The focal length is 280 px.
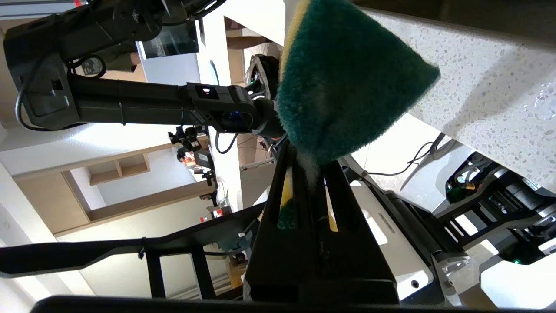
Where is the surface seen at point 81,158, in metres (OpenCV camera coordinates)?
(-2.115, 0.026, 3.006)

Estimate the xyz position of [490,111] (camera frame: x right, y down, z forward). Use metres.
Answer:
(0.189, -0.040, 0.252)

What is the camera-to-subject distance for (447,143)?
975mm

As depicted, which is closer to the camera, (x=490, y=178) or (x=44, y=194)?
(x=490, y=178)

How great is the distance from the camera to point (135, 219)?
3.637m

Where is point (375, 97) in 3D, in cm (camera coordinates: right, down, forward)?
(3.2, -2.0, 9.4)

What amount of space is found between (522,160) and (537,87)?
6.1 centimetres

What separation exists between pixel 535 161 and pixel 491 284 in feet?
3.206

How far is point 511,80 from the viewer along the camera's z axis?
0.758 ft

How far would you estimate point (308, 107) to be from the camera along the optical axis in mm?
95

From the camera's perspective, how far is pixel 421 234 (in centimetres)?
53.7

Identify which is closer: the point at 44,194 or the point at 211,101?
the point at 211,101

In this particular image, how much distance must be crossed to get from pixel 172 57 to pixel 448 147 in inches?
51.95

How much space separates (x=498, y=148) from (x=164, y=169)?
4.885 m

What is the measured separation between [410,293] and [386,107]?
1.384 feet

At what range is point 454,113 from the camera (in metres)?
0.284

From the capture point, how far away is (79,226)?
11.001ft

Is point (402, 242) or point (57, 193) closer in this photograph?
point (402, 242)

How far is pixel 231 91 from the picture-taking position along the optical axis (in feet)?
1.850

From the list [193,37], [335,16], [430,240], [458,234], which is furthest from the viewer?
[193,37]

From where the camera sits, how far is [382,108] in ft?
0.311

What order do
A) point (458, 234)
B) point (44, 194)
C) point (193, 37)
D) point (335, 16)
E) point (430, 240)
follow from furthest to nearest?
point (44, 194) > point (193, 37) > point (458, 234) > point (430, 240) > point (335, 16)

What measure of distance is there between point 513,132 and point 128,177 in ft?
16.396
